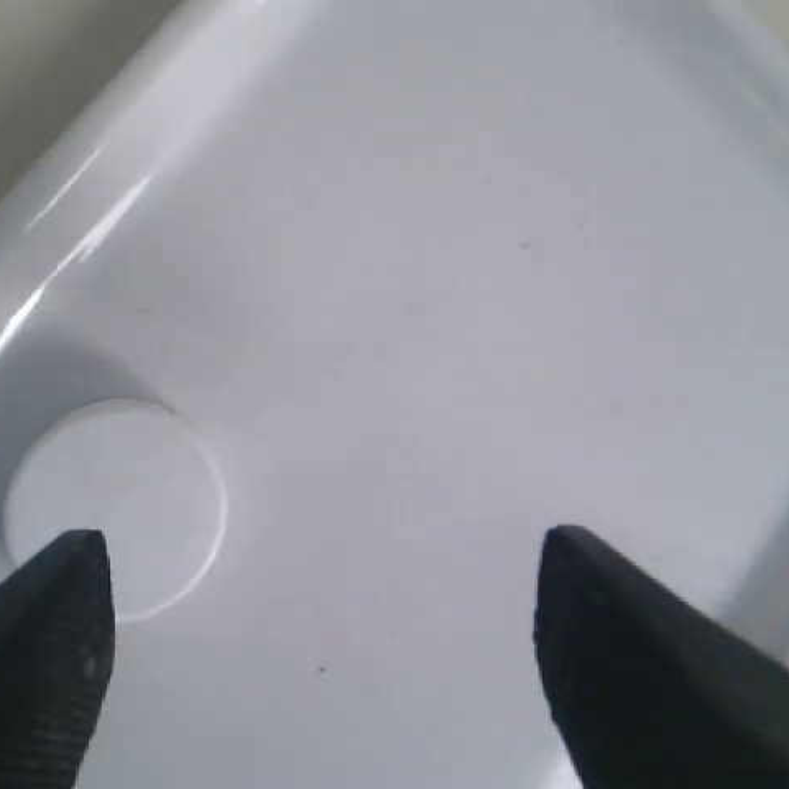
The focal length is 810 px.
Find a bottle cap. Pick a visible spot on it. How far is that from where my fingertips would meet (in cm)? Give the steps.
Where the fingertips would meet: at (329, 590), depth ≈ 12.0 cm
Bottle cap: at (115, 512), depth ≈ 15.1 cm
Forward = object depth − fingertip depth = 15.1 − 12.0 = 3.1 cm
Right of the fingertips ≈ -3.9 cm
Down from the fingertips ≈ -0.6 cm
Distance = √(forward² + right² + down²) = √(3.1² + (-3.9)² + (-0.6)²) = 5.0 cm
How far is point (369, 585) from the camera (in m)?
0.169
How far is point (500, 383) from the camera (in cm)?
17.6
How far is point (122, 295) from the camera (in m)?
0.157
